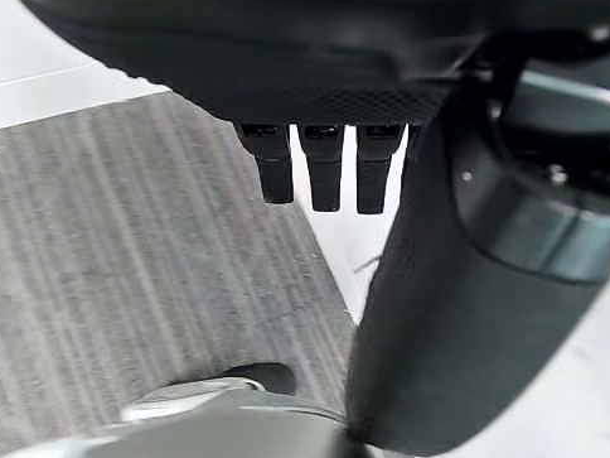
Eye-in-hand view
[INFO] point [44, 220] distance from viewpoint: 63 centimeters
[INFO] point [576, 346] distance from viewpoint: 20 centimeters
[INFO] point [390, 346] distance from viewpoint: 6 centimeters
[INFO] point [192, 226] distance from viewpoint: 65 centimeters
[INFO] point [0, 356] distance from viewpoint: 57 centimeters
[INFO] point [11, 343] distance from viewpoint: 58 centimeters
